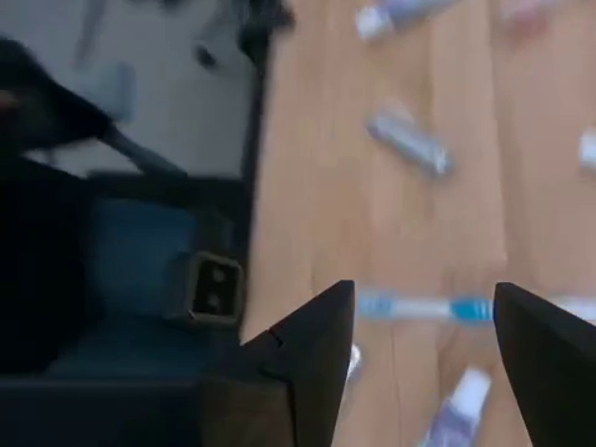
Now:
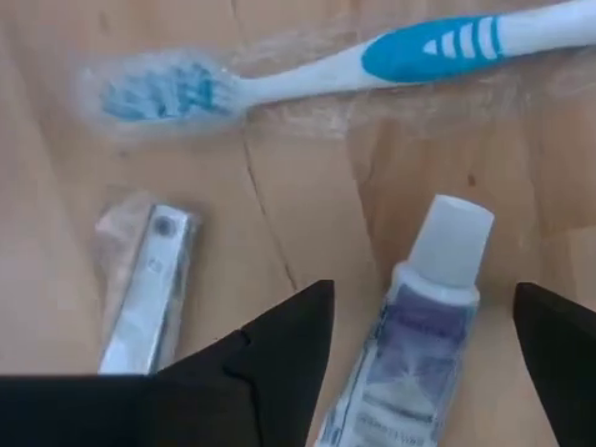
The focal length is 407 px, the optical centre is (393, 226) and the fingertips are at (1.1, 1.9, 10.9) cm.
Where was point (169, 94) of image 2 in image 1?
[373, 306]
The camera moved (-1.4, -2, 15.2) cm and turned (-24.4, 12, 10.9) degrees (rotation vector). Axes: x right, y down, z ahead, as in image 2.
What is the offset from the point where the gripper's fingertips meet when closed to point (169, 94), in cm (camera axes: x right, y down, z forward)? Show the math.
Match in image 1: (373, 306)
Lens distortion: small
Corrected for the turn = (373, 306) rotated by (24.4, -12, -10.9) degrees = (283, 141)
Parallax in x = 283 - 169 = 114 px
Pixels from centre = 283 - 393 = -110 px
Depth = (focal length · move right - pixels from centre · move ahead) / parallax = (407 · (-1.4) - (-110) · 15.2) / 114 = (-569.8 - (-1672)) / 114 = 1102.2 / 114 = 9.7 cm
Right of the camera = (x - centre x) · depth / focal length = (169 - 393) · 9.7 / 407 = -5.3 cm
Down from the camera = (y - centre y) · depth / focal length = (94 - 226) · 9.7 / 407 = -3.1 cm
From the fingertips = (right, down, depth) - fingertips = (-5.3, -3.1, 9.7) - (1.1, 1.9, 10.9) = (-6.4, -5.0, -1.2) cm
Between the fingers? no
